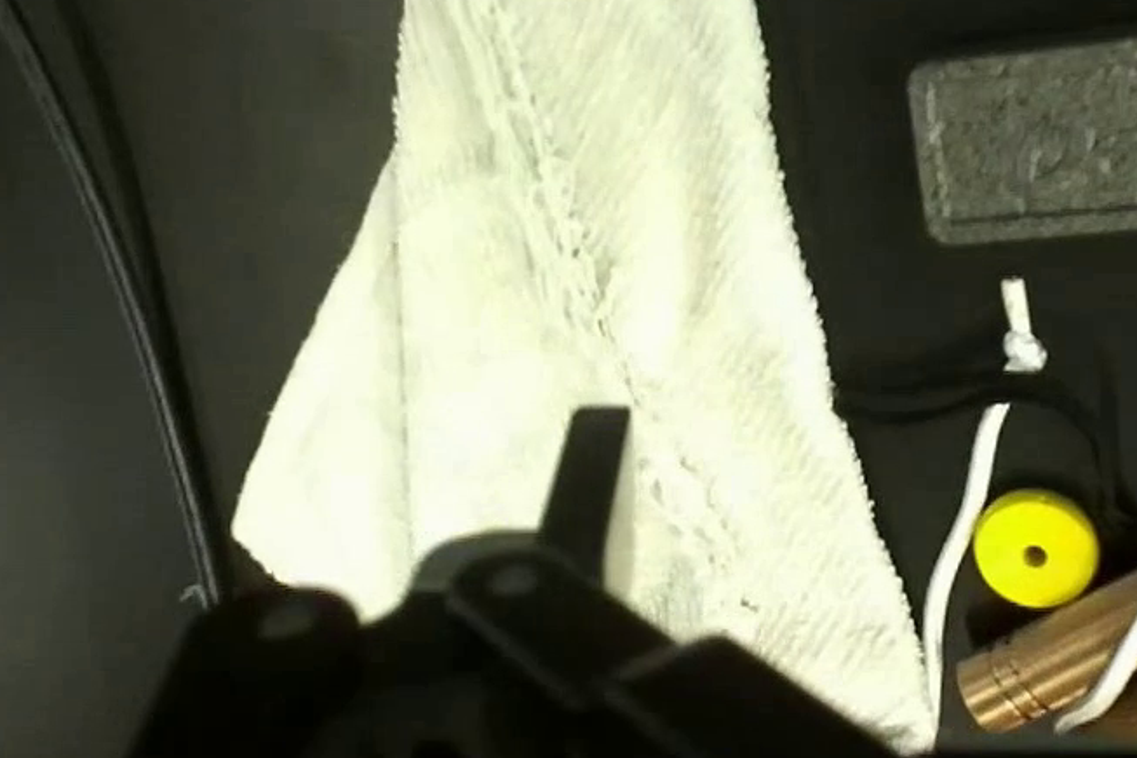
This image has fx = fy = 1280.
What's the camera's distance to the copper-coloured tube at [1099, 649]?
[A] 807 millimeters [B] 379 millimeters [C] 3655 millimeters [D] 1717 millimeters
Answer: B
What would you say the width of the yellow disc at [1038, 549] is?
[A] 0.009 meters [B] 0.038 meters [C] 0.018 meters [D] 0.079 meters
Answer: B
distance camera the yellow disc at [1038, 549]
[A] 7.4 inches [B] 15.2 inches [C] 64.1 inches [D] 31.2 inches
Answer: B
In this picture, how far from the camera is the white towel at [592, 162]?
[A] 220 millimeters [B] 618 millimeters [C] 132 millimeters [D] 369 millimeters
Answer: D
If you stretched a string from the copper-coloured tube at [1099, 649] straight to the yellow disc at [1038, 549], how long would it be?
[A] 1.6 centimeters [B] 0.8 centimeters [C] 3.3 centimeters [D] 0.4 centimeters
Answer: C
